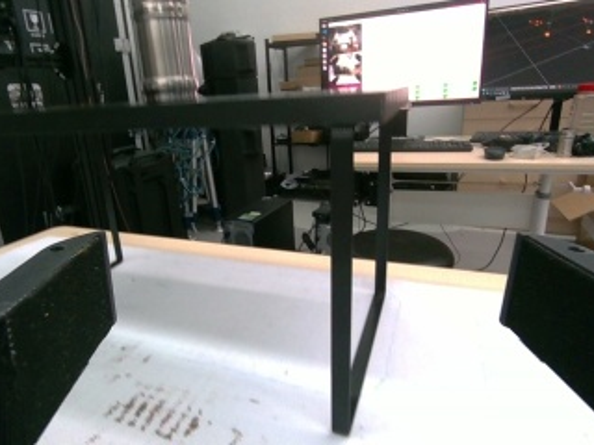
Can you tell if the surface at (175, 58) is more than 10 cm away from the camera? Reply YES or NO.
YES.
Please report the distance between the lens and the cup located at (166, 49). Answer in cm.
27.1 cm.
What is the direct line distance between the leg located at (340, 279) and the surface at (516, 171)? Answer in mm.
1175 mm.
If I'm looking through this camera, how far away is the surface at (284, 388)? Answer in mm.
313 mm.
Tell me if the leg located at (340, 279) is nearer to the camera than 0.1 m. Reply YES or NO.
NO.
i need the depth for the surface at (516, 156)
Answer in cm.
127.7 cm.
